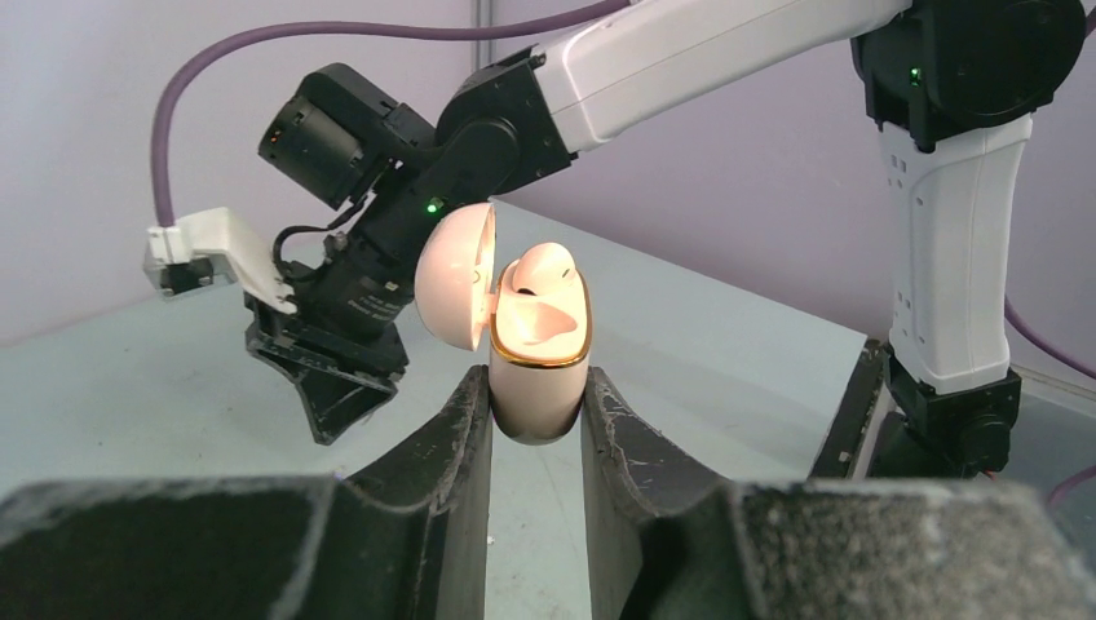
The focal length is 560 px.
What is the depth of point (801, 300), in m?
0.79
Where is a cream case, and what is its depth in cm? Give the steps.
Location: (534, 310)
Edge pixels: (446, 218), (579, 402)
Size in pixels = sqrt((579 - 446)^2 + (402 - 218)^2) = 227 px
Real size ≈ 5.0 cm
Depth = focal length * real size / size in pixels = 560 * 5.0 / 227 = 12.3 cm
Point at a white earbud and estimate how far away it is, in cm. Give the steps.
Location: (546, 274)
Edge pixels: (515, 269), (574, 269)
Size in pixels = 574 - 515 = 59 px
Real size ≈ 1.5 cm
Depth = focal length * real size / size in pixels = 560 * 1.5 / 59 = 14.2 cm
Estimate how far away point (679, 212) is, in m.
0.85
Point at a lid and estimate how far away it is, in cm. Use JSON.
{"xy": [454, 271], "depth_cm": 11.1}
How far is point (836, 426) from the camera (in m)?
0.57
